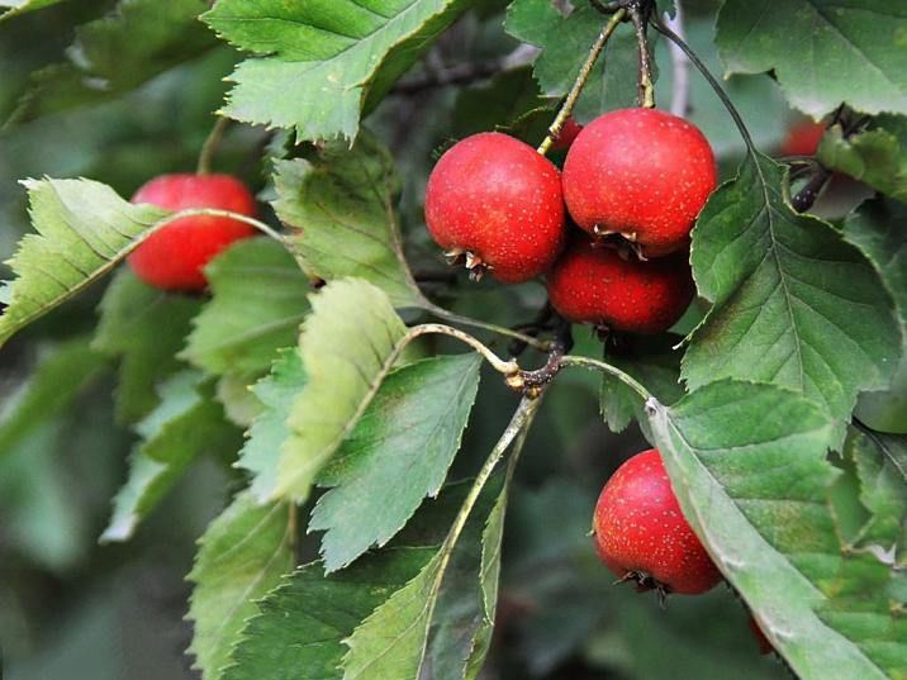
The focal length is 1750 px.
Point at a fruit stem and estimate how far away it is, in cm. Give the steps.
Location: (580, 80)
Opposite edges: (541, 153), (621, 8)
Apparent span = sqrt((621 - 541)^2 + (153 - 8)^2) = 166 px
Real span ≈ 2.7 cm
Depth = focal length * real span / apparent span = 1750 * 2.7 / 166 = 28.5 cm
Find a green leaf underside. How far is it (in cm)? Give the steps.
Location: (787, 298)
Opposite edges: (713, 194), (855, 396)
Apparent span = sqrt((855 - 713)^2 + (396 - 194)^2) = 247 px
Real span ≈ 3.8 cm
Depth = focal length * real span / apparent span = 1750 * 3.8 / 247 = 26.9 cm
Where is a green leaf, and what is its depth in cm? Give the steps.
Location: (779, 526)
Opposite edges: (701, 389), (868, 675)
Apparent span = sqrt((868 - 701)^2 + (675 - 389)^2) = 331 px
Real span ≈ 4.7 cm
Depth = focal length * real span / apparent span = 1750 * 4.7 / 331 = 24.8 cm
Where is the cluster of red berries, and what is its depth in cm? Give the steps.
Location: (598, 196)
Opposite edges: (426, 204), (692, 224)
Apparent span = sqrt((692 - 426)^2 + (224 - 204)^2) = 267 px
Real span ≈ 4.1 cm
Depth = focal length * real span / apparent span = 1750 * 4.1 / 267 = 26.9 cm
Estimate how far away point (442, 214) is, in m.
0.276
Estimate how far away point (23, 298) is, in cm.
27.7
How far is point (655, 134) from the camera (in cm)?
26.6
